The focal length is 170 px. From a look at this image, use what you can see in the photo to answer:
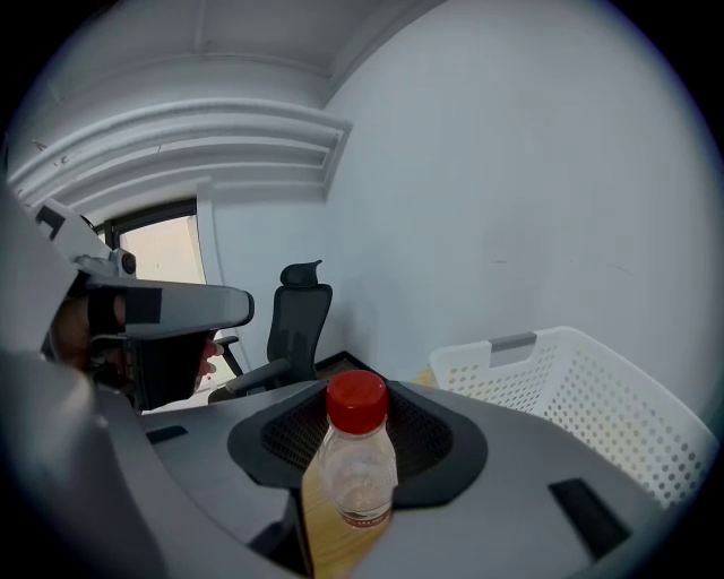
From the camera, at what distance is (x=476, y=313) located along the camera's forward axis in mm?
653

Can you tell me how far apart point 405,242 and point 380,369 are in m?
0.994

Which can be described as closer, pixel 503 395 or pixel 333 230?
pixel 503 395

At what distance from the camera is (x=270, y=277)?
122.8 cm

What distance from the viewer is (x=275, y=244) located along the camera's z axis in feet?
3.963

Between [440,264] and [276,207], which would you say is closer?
[440,264]

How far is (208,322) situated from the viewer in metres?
0.082

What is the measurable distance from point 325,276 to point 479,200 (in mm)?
1242

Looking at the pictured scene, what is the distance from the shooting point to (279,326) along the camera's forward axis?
1.027 m

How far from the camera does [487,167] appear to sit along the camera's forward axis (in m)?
0.460

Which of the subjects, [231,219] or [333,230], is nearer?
[231,219]

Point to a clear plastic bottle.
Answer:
(356,457)

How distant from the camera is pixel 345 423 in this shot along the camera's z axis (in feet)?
0.281

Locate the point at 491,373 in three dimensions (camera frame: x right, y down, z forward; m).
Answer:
(0.175, 0.103, 0.185)

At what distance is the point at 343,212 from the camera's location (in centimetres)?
120.4

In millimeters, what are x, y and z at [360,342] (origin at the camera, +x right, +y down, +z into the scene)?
(-1, 399, 1479)

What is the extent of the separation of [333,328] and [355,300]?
0.455 meters

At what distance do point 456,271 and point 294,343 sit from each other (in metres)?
0.909
